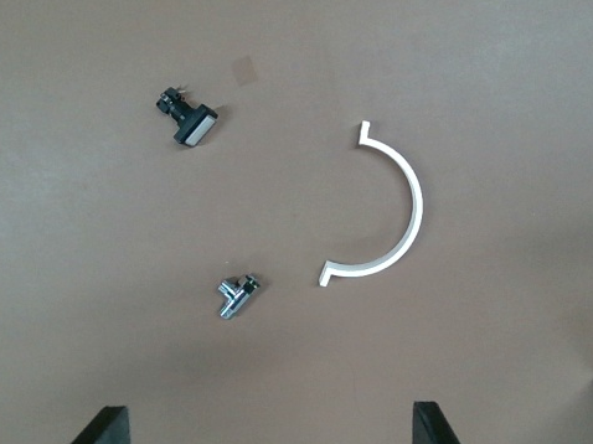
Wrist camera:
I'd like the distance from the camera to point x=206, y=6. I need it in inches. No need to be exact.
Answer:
Around 21 in.
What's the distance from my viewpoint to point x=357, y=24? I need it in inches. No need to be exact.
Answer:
Maybe 21 in.
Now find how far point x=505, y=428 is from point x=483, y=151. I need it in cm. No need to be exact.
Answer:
34 cm or so.
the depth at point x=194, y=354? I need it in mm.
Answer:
Somewhere near 597 mm.
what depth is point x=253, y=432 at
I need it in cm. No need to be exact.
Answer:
Looks like 61 cm.
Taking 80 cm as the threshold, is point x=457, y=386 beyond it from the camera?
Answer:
no
